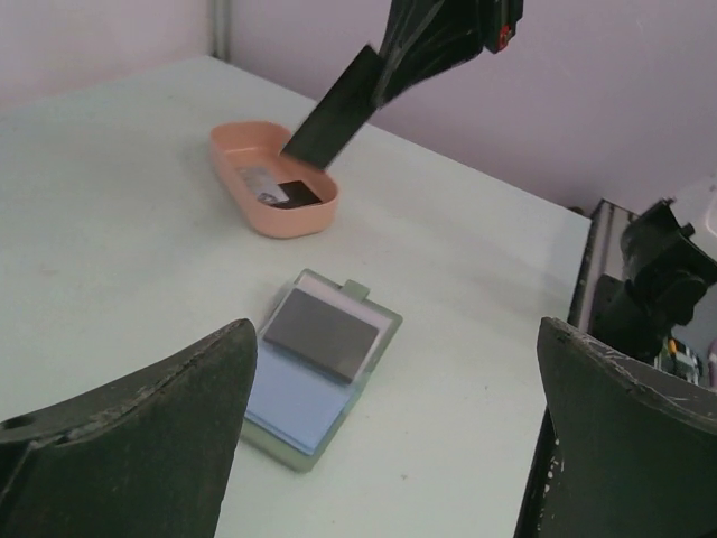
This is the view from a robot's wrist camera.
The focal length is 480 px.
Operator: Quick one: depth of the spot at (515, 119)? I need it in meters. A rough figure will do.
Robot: 0.73 meters.
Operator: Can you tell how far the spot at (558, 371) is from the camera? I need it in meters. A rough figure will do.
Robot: 0.13 meters.
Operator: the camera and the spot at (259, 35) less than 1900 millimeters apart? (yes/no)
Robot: Yes.
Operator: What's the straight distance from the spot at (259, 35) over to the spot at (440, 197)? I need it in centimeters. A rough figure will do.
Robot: 47 centimeters.
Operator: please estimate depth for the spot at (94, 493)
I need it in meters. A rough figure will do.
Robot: 0.07 meters.
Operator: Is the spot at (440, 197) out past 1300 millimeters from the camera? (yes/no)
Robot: No.
